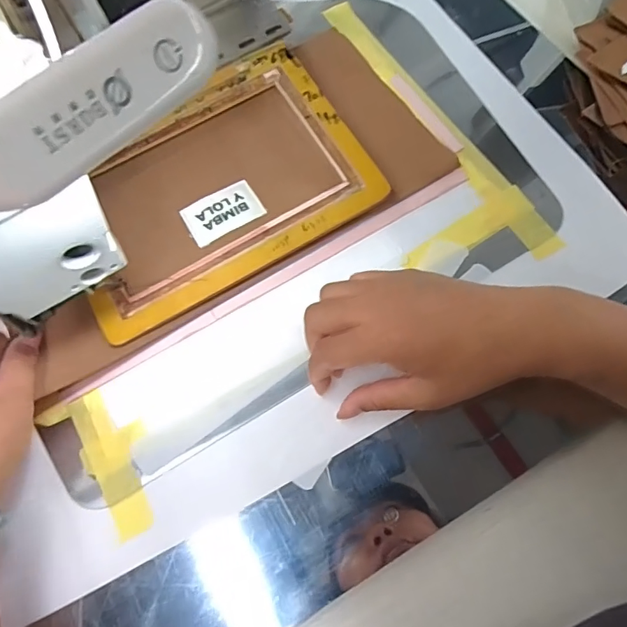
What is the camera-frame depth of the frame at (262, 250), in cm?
34.7
